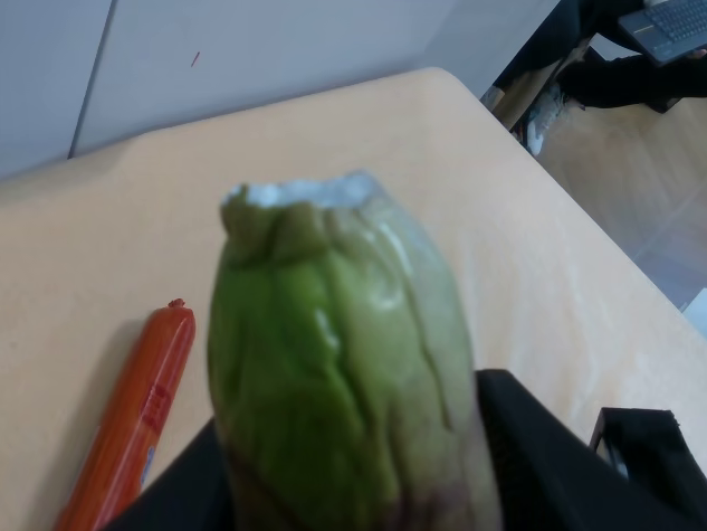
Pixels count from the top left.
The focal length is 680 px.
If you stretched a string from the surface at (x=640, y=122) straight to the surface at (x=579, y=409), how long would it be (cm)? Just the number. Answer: 249.3
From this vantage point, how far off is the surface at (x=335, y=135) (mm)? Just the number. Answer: 563
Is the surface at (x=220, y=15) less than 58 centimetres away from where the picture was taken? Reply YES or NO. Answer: YES
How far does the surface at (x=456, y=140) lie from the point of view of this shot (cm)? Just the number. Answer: 65.5
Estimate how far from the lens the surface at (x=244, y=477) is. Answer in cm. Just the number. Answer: 8.0
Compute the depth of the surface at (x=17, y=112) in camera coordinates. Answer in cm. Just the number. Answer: 36.5
